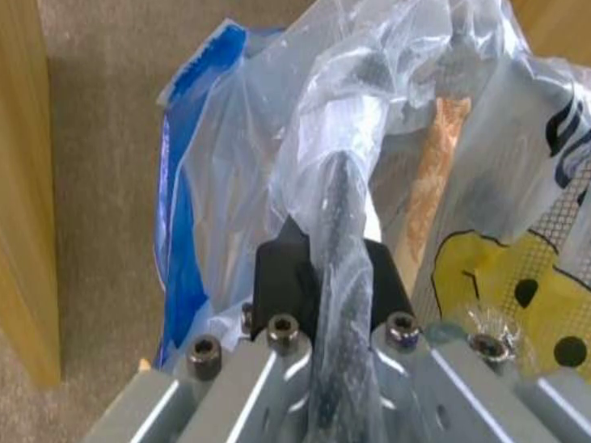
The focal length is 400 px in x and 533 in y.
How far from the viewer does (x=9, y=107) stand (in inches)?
12.04

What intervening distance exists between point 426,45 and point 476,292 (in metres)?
0.14

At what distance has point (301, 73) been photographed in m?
0.14

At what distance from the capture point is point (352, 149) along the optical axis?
0.11 m

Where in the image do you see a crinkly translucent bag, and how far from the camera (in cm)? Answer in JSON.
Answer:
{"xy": [458, 107], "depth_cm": 16.9}

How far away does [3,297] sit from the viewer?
27.6 centimetres

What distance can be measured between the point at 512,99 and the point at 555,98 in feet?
0.07

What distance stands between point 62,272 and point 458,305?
0.46 meters

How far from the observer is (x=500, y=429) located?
68 millimetres

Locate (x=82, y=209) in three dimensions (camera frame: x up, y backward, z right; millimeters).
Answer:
(12, -516, -289)

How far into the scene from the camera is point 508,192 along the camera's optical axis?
0.21m

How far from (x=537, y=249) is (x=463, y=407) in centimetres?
17.1

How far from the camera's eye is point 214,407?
73mm

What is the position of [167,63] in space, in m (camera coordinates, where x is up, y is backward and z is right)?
(0.203, -0.666, -0.220)

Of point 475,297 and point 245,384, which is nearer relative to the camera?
point 245,384

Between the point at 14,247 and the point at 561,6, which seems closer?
the point at 14,247

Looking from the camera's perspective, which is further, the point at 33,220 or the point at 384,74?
the point at 33,220

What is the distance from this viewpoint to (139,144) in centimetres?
58.4
